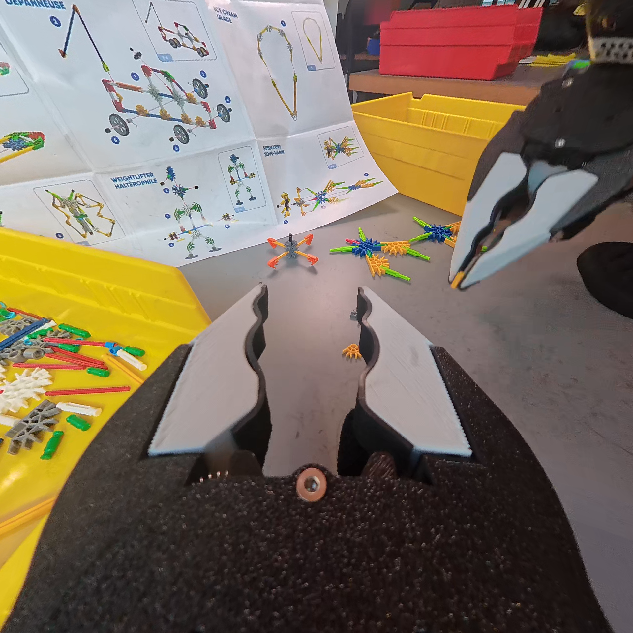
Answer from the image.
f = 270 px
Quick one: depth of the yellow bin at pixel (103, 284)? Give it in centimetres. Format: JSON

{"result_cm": 18.9}

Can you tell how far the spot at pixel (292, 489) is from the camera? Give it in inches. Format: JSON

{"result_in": 2.0}

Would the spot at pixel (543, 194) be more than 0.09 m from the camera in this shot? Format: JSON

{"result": true}

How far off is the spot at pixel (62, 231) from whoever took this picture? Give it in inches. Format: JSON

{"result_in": 12.3}

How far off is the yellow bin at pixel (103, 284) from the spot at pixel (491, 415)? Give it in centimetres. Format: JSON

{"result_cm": 23.6}

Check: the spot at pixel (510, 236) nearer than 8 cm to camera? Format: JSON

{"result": false}

